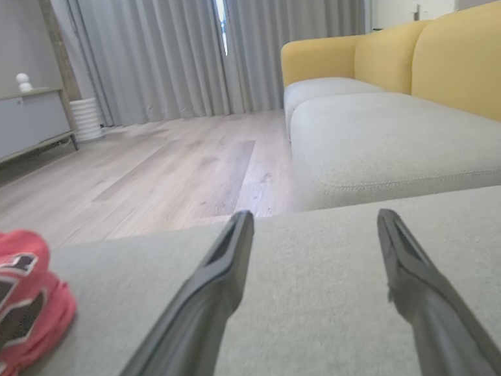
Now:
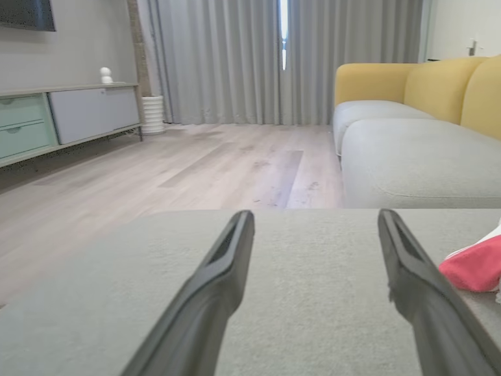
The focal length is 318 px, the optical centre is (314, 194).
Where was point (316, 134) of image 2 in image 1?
[269, 120]
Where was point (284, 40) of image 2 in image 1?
[222, 22]
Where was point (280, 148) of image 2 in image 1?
[230, 140]
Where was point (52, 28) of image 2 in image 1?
out of view
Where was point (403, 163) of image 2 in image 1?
[345, 146]
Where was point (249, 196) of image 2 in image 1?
[195, 198]
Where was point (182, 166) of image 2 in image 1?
[120, 173]
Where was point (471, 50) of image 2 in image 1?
[416, 15]
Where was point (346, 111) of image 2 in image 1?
[294, 92]
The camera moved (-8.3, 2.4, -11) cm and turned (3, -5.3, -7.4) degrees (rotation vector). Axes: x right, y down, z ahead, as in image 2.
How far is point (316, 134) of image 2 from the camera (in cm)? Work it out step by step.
Same point in image 1: (269, 120)
Lens distortion: small
Corrected for the turn = (269, 120) rotated by (-3, 5.3, 7.4) degrees = (308, 135)
Disparity in x = 308 - 316 = -8 px, too small to triangulate
Estimated depth ~ 316.0 cm
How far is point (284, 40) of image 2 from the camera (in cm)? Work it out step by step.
Same point in image 1: (222, 22)
Lens distortion: small
Corrected for the turn = (222, 22) rotated by (-3, 5.3, 7.4) degrees = (276, 38)
Disparity in x = 276 - 284 = -8 px, too small to triangulate
Estimated depth ~ 347.3 cm
